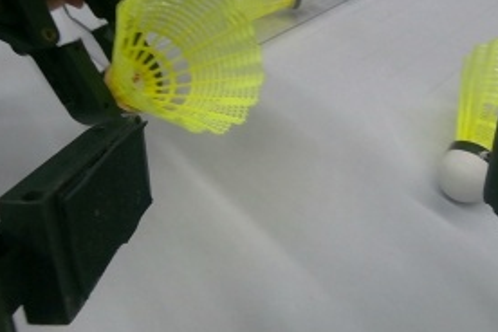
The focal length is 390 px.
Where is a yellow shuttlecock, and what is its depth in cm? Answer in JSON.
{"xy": [184, 73], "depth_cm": 17.5}
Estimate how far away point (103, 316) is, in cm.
16.4
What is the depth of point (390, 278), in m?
0.167
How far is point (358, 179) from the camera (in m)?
0.211
